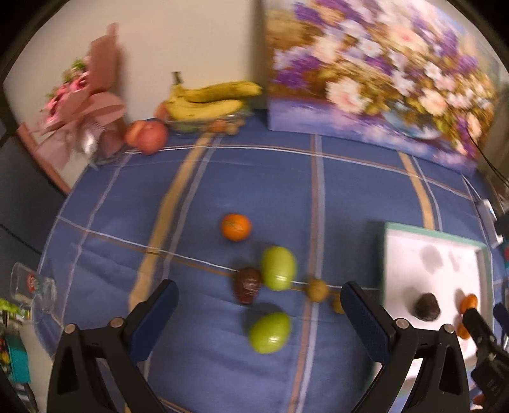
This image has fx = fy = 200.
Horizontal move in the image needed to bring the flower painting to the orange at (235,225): left.
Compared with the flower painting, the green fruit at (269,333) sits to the left in the photo.
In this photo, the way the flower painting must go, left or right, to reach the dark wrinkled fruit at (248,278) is left.
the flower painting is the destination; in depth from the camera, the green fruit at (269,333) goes farther
